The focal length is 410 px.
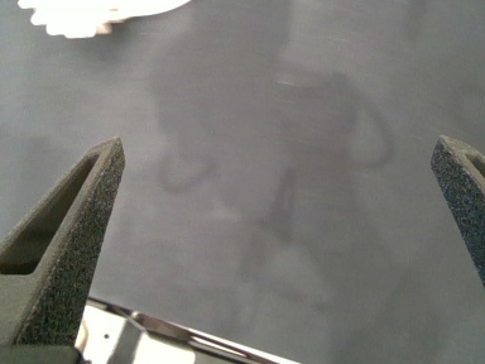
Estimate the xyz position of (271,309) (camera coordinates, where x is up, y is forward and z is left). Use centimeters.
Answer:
(-10.7, 34.9, -2.4)

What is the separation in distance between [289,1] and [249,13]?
2.5 centimetres

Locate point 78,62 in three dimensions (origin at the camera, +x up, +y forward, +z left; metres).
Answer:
(0.077, 0.261, 0.106)

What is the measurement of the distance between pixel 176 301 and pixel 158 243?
0.059 meters

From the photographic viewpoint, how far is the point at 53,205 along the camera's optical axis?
3.73 inches

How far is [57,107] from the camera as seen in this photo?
27.4 cm

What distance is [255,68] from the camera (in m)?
0.261

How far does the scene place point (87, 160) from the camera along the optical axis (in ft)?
0.362

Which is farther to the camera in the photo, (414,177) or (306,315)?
(306,315)

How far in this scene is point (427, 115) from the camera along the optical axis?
0.273m

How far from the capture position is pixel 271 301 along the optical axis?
0.346 metres

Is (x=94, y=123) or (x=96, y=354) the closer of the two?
(x=94, y=123)

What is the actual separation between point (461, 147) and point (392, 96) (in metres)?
0.162

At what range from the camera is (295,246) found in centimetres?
32.1

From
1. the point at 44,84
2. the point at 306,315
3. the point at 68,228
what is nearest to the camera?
the point at 68,228

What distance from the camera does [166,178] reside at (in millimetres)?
296

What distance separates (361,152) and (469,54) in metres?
0.090

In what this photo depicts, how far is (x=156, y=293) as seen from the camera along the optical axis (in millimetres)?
343

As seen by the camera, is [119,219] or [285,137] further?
[119,219]

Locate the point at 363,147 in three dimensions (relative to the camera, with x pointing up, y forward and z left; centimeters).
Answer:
(2.4, 28.3, -8.3)

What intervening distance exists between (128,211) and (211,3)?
0.527 ft

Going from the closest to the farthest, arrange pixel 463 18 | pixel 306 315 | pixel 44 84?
1. pixel 463 18
2. pixel 44 84
3. pixel 306 315

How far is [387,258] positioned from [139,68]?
233 mm
